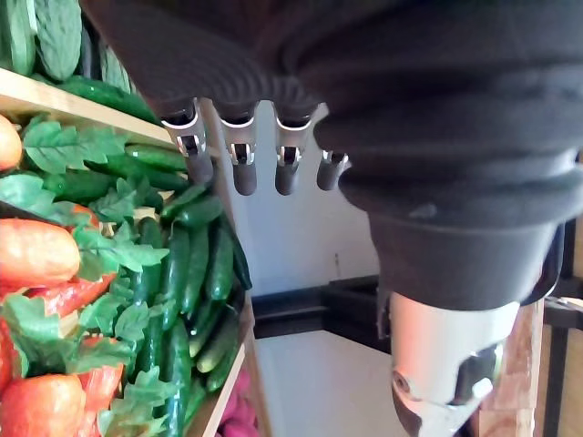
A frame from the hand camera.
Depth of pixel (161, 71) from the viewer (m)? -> 0.077 m or so.
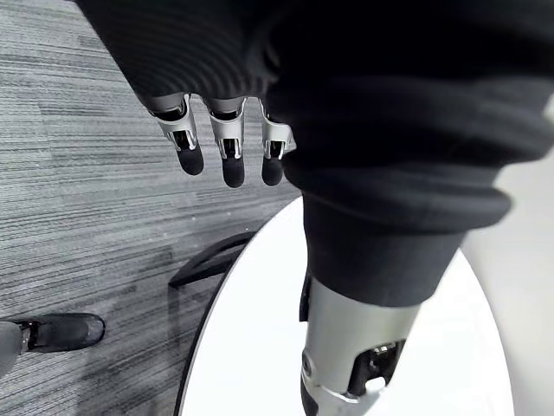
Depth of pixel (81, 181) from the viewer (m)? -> 0.608 m or so.
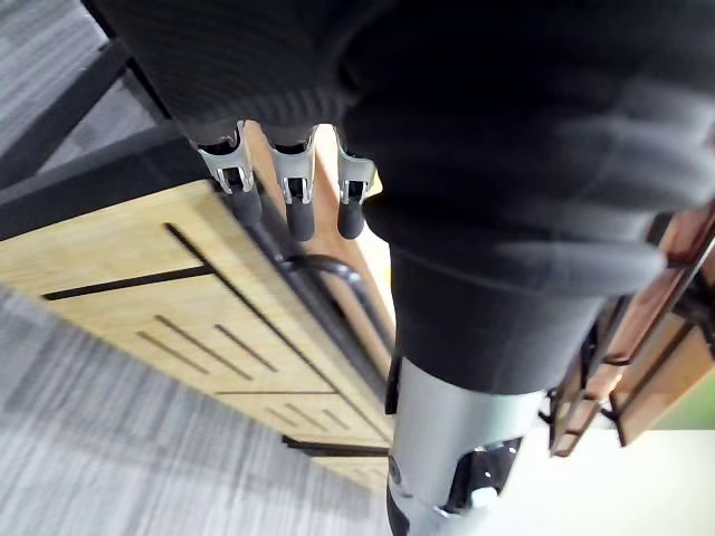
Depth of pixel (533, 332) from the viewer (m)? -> 0.059 m or so.
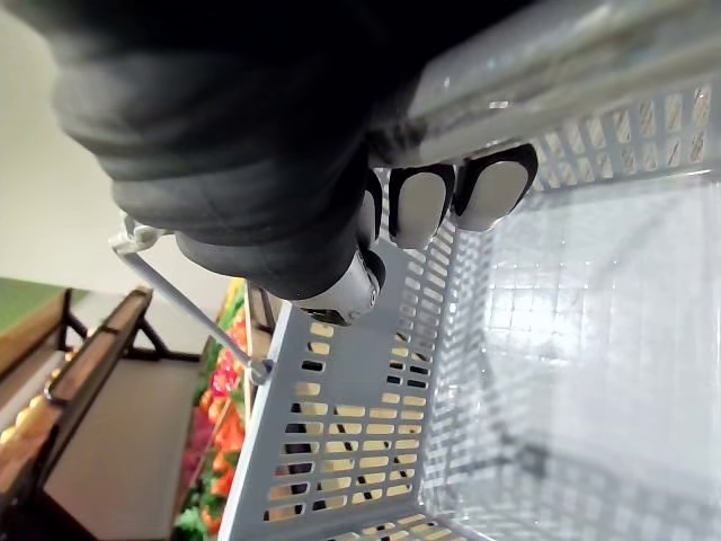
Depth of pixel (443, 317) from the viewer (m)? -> 0.323 m or so.
